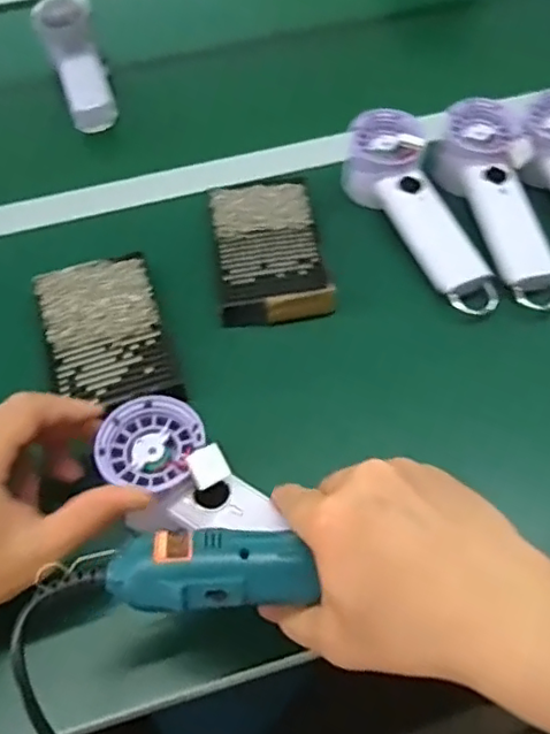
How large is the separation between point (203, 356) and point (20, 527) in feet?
0.735

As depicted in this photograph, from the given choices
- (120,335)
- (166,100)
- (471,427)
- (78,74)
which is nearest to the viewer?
(120,335)

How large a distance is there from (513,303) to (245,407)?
234 millimetres

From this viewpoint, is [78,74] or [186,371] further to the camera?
[78,74]

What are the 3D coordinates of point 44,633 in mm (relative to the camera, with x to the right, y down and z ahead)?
(-130, 149, 392)

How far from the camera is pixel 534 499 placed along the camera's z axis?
1.809 feet

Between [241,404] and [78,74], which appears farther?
[78,74]

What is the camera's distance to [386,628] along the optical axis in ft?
0.953

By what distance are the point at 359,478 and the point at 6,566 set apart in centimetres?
19.0

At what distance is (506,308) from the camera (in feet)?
1.674

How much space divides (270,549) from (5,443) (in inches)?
6.02

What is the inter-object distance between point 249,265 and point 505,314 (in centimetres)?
20.5

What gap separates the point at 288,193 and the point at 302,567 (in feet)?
1.120

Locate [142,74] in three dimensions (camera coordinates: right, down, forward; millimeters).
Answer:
(-155, -341, 747)

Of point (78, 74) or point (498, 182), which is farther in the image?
point (78, 74)

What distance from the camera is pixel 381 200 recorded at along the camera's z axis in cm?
54.9

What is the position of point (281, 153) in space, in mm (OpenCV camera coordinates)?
(6, -211, 639)

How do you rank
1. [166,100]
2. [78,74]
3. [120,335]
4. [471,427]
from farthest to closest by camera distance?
[166,100] > [78,74] > [471,427] > [120,335]

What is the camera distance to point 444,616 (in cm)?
27.3

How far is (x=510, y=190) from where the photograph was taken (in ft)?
1.738

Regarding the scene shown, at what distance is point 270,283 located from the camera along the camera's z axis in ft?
1.723

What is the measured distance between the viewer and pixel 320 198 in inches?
22.17

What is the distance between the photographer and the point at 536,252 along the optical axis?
505mm
